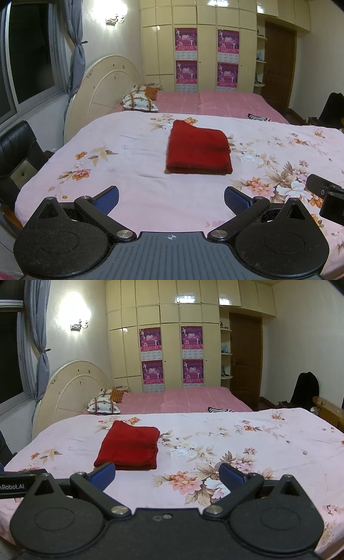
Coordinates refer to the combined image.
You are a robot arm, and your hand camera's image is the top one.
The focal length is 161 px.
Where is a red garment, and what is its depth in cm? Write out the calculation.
Location: (199, 148)
Edges: (167, 146), (230, 148)
Apparent size = √((230 − 167)² + (148 − 146)²) = 63 px
Physical size ≈ 23.1 cm
Depth = focal length × physical size / apparent size = 161 × 23.1 / 63 = 59.0 cm
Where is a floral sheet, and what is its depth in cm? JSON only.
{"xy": [129, 155], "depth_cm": 57.0}
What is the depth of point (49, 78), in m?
0.888
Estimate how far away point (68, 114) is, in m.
1.036
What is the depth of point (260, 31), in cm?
215.0
